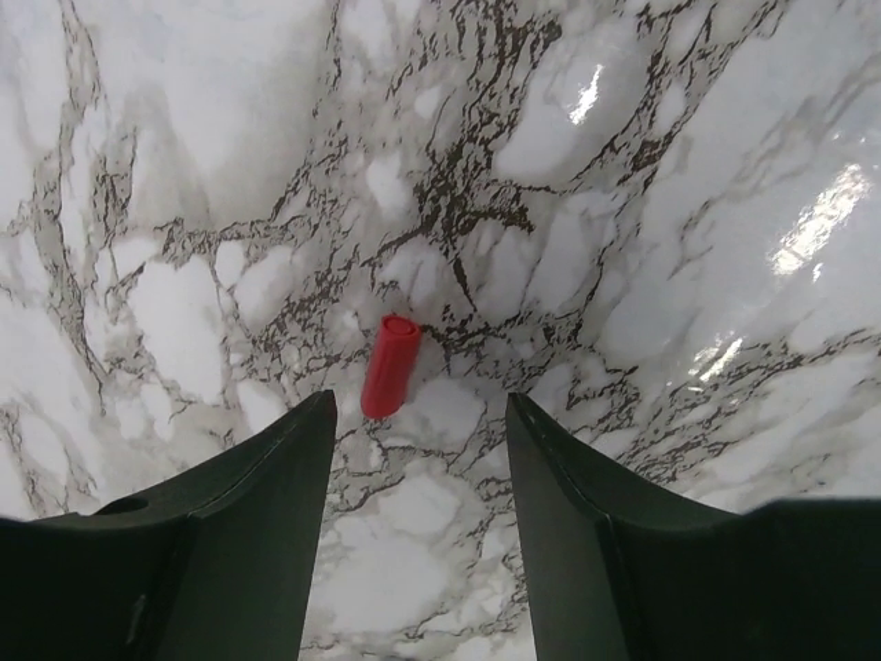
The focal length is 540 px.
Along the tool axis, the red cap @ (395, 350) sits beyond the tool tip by 0.5 inches.
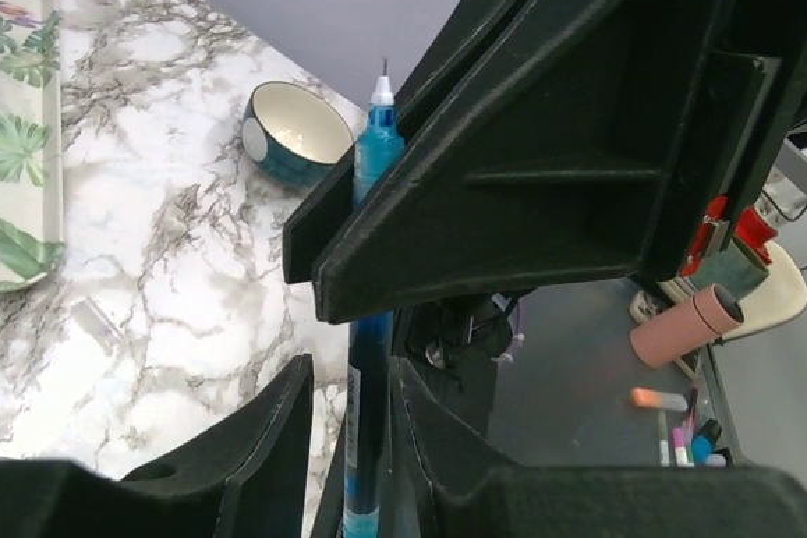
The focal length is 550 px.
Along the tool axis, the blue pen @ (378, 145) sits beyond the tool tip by 0.2 inches.
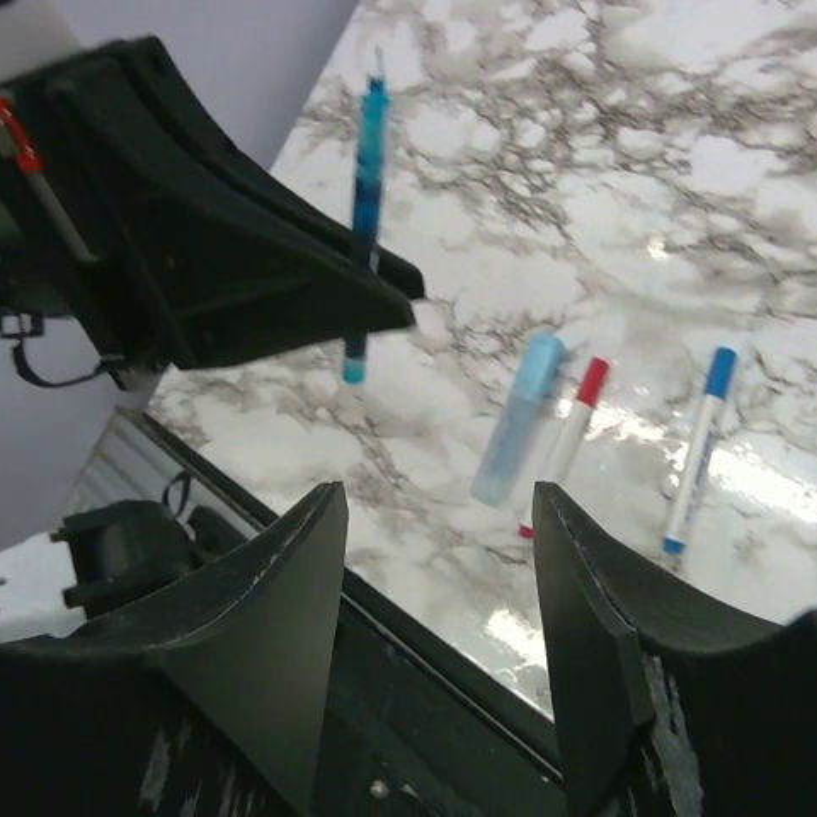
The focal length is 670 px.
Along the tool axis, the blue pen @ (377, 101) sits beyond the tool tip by 4.0 inches.
